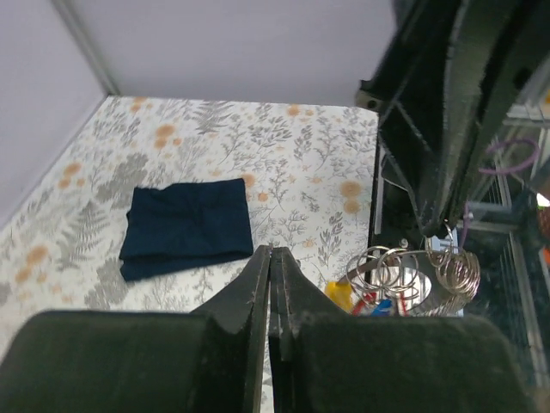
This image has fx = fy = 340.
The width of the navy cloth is 21.2 cm.
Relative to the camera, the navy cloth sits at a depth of 57.7 cm.
